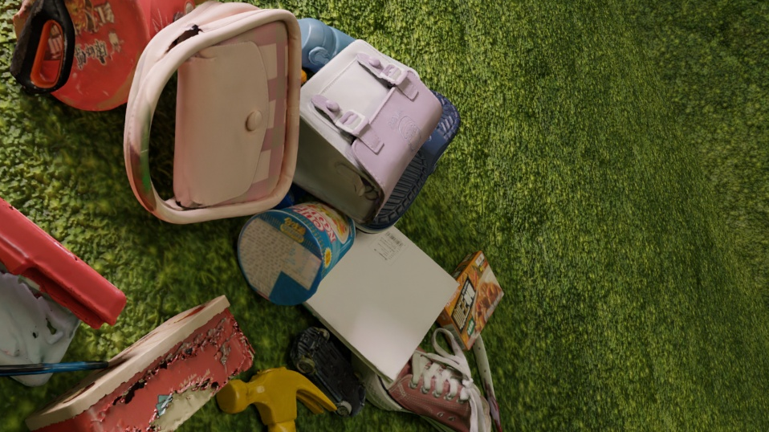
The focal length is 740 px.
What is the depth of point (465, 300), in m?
1.001
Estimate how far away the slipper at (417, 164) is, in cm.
93.8
